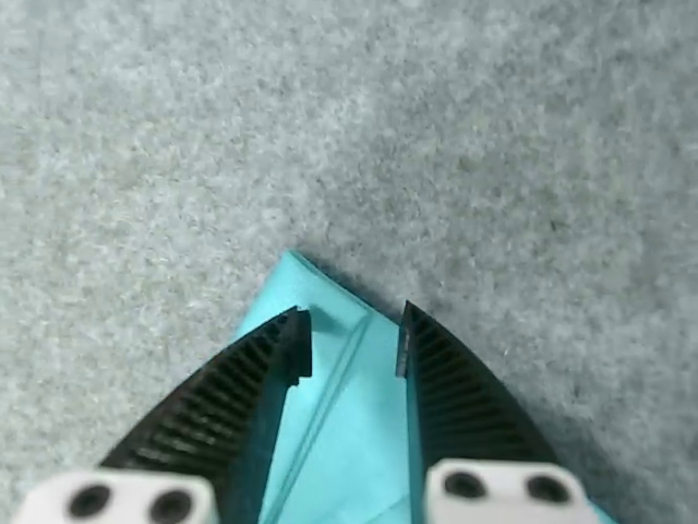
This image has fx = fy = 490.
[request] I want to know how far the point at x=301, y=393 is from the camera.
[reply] 14.2 centimeters.
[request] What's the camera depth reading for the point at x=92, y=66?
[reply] 14.0 centimeters.
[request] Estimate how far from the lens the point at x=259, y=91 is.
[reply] 13.0 centimeters.
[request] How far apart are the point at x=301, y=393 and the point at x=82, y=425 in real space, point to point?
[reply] 9.2 centimeters.
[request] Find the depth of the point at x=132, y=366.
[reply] 16.5 centimeters.
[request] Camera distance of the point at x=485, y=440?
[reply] 8.8 centimeters.
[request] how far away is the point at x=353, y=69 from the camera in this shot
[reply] 12.1 centimeters.
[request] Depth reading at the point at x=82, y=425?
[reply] 17.8 centimeters.
